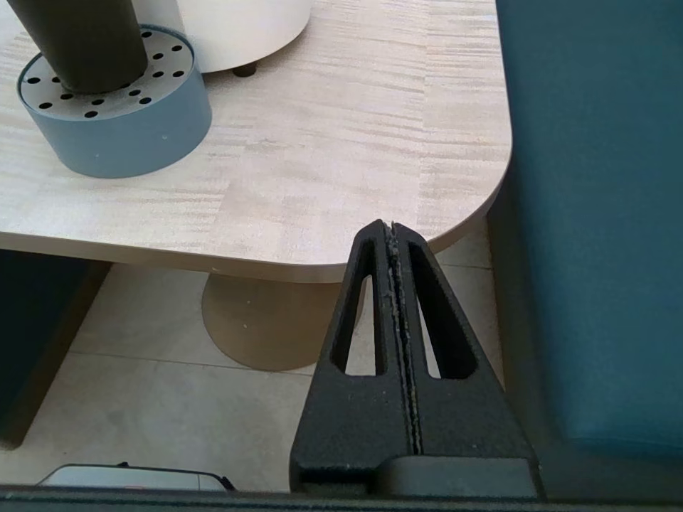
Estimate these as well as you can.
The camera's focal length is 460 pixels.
The spot at pixel column 612, row 286 has a depth from the camera of 0.59 m.
Measured from the camera, the spot at pixel column 652, row 212 is 0.66 m away.
The camera's distance to the spot at pixel column 181, row 216 comes out to 0.30 m.
The depth of the spot at pixel column 132, row 311 is 1.12 m.
Of the spot at pixel column 486, row 247 and the spot at pixel column 10, row 89, nearest the camera position is the spot at pixel column 10, row 89.
The distance between the lens and the spot at pixel column 111, row 402 is 0.99 m.
